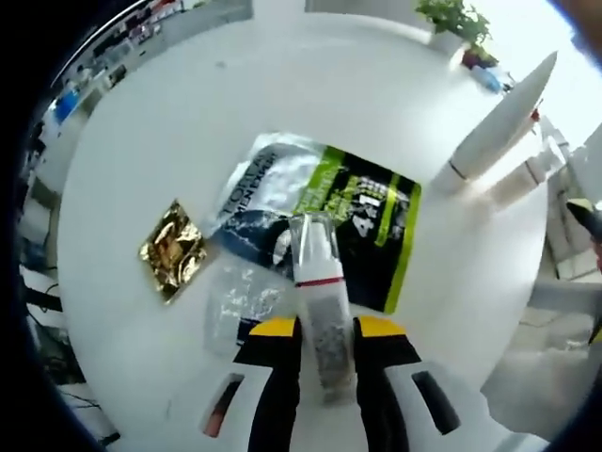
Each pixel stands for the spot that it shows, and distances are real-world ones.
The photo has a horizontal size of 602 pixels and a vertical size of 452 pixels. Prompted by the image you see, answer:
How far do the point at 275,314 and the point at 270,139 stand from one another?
0.149m

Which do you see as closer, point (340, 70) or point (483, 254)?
point (483, 254)

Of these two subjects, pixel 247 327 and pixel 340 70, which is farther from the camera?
pixel 340 70

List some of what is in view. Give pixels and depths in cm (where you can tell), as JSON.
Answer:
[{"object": "tall white tube", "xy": [498, 122]}, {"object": "red band", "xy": [317, 282]}, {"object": "small crinkled gold foil packet", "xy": [173, 250], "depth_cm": 12.5}, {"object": "black-and-green foil sachet", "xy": [361, 220], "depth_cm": 14.8}, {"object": "white pump bottle", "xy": [527, 175]}, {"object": "clear plastic packet", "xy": [235, 297]}]

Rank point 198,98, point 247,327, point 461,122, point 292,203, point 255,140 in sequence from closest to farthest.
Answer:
point 247,327, point 292,203, point 255,140, point 198,98, point 461,122

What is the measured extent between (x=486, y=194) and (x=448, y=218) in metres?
0.096

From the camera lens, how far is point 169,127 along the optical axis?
171mm

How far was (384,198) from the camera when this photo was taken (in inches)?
6.20

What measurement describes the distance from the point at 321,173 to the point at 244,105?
5.35 inches

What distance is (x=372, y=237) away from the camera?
145mm

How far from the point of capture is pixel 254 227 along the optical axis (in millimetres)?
138

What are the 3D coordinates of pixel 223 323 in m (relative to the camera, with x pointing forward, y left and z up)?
(0.116, 0.067, -0.063)

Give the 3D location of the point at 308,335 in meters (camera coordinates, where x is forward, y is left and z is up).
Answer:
(0.097, 0.006, -0.056)

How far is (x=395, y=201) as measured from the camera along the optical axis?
158mm

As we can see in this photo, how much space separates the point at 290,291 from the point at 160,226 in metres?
0.125

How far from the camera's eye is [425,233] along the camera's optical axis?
154 millimetres

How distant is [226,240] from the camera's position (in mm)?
134

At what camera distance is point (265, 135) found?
17.1 centimetres
